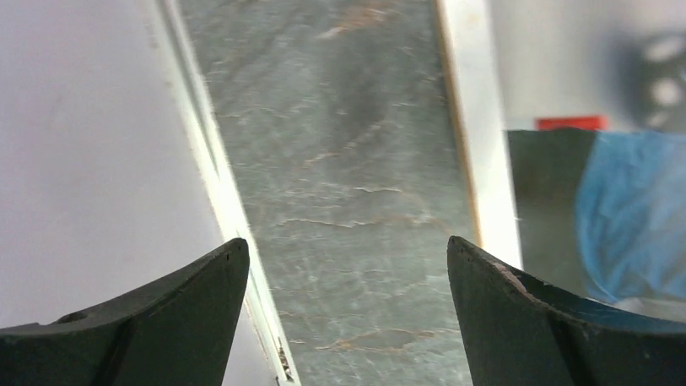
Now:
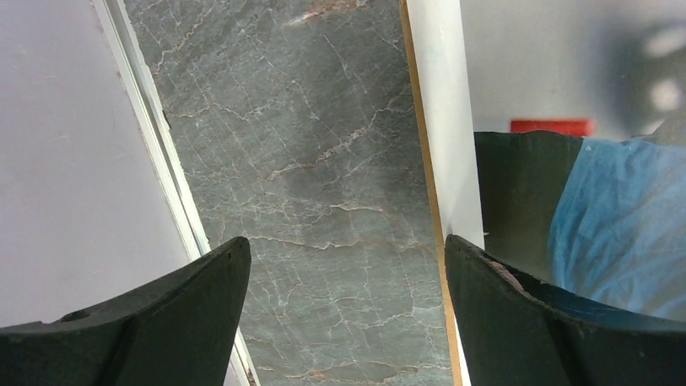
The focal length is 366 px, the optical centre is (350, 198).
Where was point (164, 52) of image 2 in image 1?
[216, 63]
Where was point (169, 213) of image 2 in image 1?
[208, 206]
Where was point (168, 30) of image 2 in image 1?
[220, 45]
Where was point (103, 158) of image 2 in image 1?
[155, 156]
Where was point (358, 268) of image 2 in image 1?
[379, 242]
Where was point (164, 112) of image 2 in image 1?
[214, 113]
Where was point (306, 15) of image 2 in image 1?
[337, 30]
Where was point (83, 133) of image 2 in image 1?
[140, 134]
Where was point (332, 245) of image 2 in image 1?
[356, 223]
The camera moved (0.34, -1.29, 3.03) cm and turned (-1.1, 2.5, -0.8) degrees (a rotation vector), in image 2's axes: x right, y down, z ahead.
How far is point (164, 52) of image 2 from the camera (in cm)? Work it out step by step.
Same point in image 1: (216, 63)
Lens distortion: small
Without the rotation = (216, 63) rotated by (1.1, -2.5, 0.8) degrees = (199, 51)
Shift in x = 199 - 164 = 35 px
Pixels from centre = 199 - 350 = -151 px
Depth = (focal length · move right - pixels from centre · move ahead) / shift = (366 · 0.34 - (-151) · 3.03) / 35 = (124.44 - (-457.53)) / 35 = 581.97 / 35 = 16.6 cm
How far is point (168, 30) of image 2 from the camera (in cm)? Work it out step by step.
Same point in image 1: (220, 45)
Lens distortion: small
Without the rotation = (220, 45) rotated by (1.1, -2.5, 0.8) degrees = (203, 32)
Shift in x = 203 - 168 = 35 px
Pixels from centre = 203 - 350 = -147 px
Depth = (focal length · move right - pixels from centre · move ahead) / shift = (366 · 0.34 - (-147) · 3.03) / 35 = (124.44 - (-445.41)) / 35 = 569.85 / 35 = 16.3 cm
